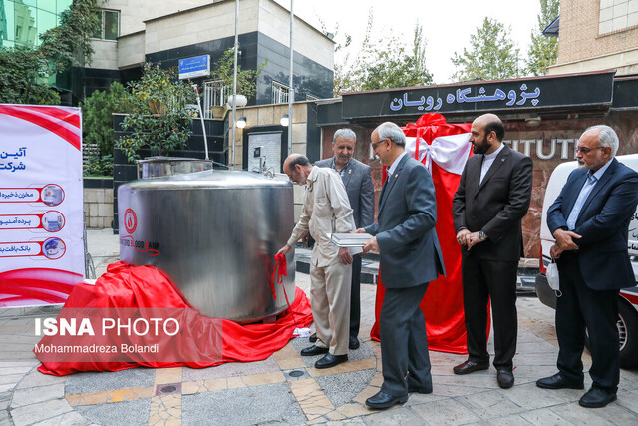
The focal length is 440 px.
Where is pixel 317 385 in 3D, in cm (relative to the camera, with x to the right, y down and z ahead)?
(-1, 135, 344)

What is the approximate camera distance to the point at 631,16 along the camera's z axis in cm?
1394

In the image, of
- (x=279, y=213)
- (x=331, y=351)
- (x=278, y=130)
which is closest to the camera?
(x=331, y=351)

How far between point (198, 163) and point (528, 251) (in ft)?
23.4

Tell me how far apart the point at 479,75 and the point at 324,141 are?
64.0 ft

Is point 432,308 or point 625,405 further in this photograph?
point 432,308

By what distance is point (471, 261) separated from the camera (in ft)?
11.7

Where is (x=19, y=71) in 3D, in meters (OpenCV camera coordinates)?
(-12.90, -6.10, 18.84)

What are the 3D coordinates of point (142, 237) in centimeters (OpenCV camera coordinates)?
(-172, 24, 426)

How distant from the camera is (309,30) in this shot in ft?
60.7

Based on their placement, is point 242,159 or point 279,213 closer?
point 279,213

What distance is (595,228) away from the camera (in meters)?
2.98

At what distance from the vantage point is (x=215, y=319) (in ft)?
13.6

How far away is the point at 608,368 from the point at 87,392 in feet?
12.5

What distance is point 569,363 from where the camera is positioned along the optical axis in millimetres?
3303

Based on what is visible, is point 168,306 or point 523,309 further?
point 523,309

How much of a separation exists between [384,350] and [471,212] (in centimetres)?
134

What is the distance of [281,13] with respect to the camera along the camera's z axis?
16.7m

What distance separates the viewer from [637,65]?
12852 mm

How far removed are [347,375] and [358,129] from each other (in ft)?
24.3

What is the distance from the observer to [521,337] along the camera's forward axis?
463 cm

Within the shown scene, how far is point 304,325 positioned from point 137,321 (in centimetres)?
181

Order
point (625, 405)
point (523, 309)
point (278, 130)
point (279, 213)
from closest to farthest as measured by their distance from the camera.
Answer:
point (625, 405), point (279, 213), point (523, 309), point (278, 130)
